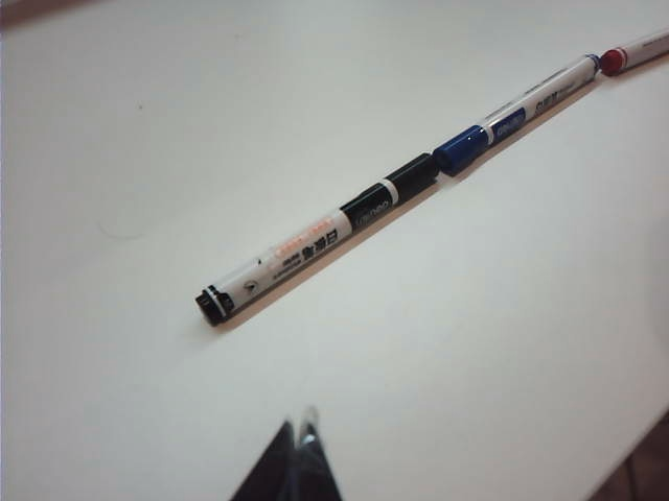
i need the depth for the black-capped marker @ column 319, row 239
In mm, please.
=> 225mm
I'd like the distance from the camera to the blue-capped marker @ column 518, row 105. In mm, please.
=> 278mm
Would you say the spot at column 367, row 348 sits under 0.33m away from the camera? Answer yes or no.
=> yes
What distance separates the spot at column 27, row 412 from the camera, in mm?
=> 191mm
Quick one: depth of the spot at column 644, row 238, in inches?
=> 8.7in
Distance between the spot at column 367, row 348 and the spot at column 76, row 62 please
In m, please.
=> 0.375m
